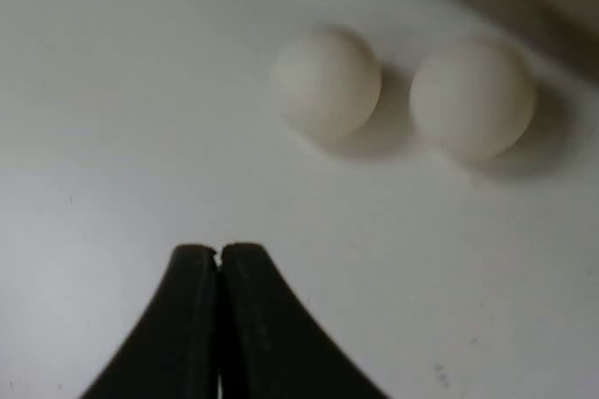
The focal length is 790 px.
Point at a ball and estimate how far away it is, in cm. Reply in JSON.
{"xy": [328, 67], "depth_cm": 26.2}
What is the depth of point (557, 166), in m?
0.270
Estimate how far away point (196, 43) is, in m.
0.321
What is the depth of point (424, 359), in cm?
25.8
